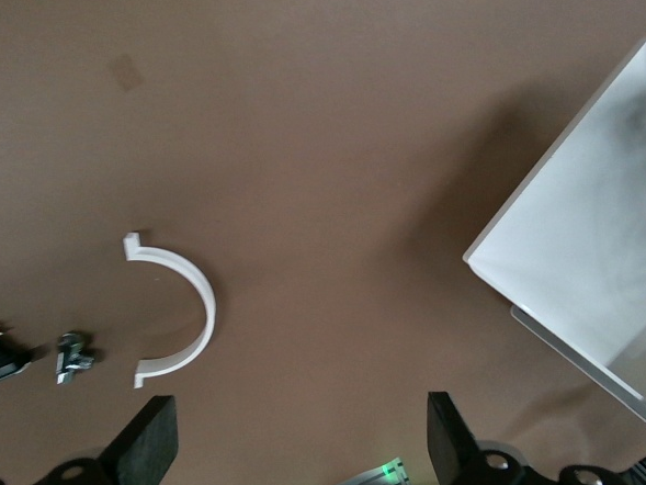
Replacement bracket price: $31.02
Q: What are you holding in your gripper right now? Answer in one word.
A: Nothing
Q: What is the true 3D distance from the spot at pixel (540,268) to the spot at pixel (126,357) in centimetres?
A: 48.4
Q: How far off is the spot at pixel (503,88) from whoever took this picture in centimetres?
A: 49.6
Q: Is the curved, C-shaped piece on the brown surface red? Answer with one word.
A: White
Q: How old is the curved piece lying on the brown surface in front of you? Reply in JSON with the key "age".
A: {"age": "can't tell from the photo"}
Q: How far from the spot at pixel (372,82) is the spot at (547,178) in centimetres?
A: 20.9
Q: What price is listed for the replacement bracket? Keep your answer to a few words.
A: It's $31.02
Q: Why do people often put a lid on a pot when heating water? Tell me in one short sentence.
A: A lid traps heat, so the water boils faster.
